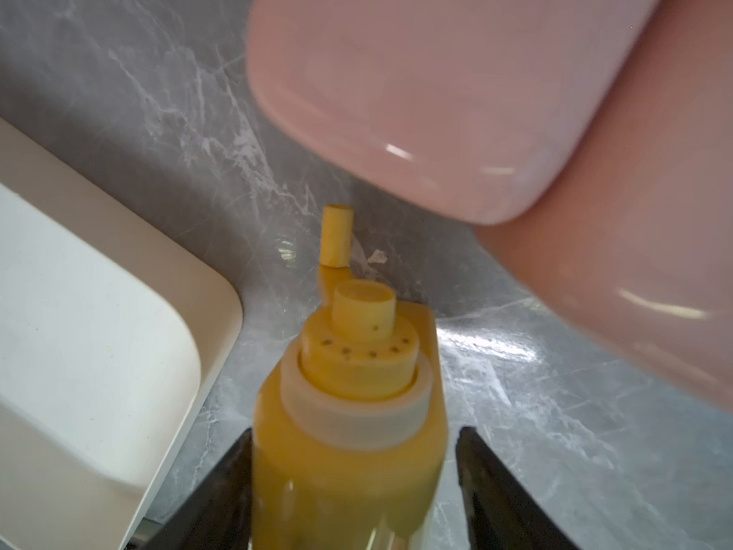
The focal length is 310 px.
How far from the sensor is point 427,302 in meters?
0.133

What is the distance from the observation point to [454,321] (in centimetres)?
13.3

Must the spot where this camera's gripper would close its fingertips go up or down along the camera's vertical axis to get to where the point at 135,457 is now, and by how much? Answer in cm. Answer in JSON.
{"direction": "down", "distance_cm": 5.6}

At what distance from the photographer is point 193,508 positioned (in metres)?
0.057

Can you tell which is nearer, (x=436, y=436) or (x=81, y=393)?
(x=436, y=436)

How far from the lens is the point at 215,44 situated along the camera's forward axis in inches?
4.65

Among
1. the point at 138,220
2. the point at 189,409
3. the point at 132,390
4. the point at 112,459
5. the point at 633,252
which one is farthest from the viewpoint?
the point at 112,459

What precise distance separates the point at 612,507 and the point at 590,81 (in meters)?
0.181

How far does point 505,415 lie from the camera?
141 mm

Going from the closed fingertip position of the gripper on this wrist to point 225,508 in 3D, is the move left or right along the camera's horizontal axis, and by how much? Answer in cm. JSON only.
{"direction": "left", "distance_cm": 2.6}

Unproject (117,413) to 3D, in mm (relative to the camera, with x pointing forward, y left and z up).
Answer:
(179, 147, -76)

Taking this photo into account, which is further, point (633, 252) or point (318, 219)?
point (318, 219)

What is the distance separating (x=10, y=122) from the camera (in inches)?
5.58

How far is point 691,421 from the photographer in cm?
12.9

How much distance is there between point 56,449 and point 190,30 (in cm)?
24.6

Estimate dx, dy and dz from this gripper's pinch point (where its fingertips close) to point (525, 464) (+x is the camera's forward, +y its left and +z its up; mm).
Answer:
(51, -75, -33)

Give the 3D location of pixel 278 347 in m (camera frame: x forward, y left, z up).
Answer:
(0.151, 0.043, -0.033)

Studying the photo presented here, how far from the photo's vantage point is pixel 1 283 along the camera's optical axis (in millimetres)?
167

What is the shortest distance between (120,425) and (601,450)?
0.253m

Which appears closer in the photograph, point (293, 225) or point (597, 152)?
point (597, 152)

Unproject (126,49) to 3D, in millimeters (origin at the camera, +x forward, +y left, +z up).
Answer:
(124, 100, 87)

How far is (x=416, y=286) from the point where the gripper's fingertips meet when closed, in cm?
6.1

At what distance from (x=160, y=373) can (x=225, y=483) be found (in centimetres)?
13.4

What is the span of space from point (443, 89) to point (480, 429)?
0.472 ft

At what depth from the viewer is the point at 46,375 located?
7.12 inches

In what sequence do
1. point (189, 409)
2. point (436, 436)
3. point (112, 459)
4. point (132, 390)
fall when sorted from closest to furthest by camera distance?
point (436, 436) → point (189, 409) → point (132, 390) → point (112, 459)

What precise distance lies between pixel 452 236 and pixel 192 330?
10.2 cm
